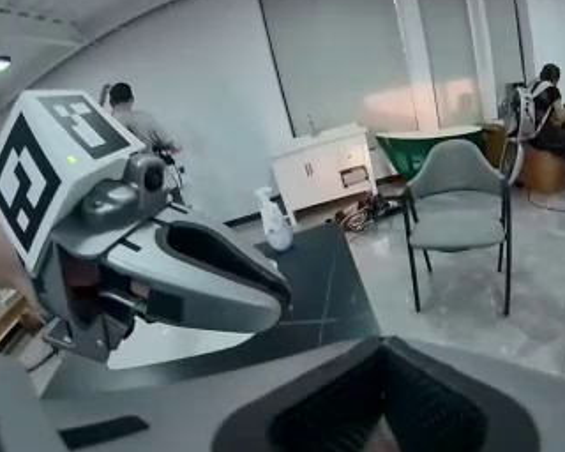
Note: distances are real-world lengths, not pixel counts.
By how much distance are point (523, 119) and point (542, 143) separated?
0.921 ft

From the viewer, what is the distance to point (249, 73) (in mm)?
2907

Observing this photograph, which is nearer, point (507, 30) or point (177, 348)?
point (177, 348)

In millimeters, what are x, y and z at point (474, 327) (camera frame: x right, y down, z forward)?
(853, 506, 991)

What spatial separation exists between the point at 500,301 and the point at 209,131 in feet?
10.81

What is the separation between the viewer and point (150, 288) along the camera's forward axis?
0.15 metres

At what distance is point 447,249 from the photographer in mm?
958

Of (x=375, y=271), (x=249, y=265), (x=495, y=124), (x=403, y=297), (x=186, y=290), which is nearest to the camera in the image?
(x=186, y=290)

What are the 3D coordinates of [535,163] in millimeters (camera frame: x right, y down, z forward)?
(2087, -530, 1533)

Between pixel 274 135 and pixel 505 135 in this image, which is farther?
pixel 274 135

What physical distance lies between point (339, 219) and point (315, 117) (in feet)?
4.51

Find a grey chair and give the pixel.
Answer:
(458, 196)

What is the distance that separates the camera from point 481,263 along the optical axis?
130.4 cm

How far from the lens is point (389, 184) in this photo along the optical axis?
3.03 m

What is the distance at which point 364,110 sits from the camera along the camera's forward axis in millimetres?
2945

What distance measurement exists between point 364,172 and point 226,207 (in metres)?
1.78

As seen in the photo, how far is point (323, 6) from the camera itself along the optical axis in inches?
100.37

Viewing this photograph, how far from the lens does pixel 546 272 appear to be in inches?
38.72
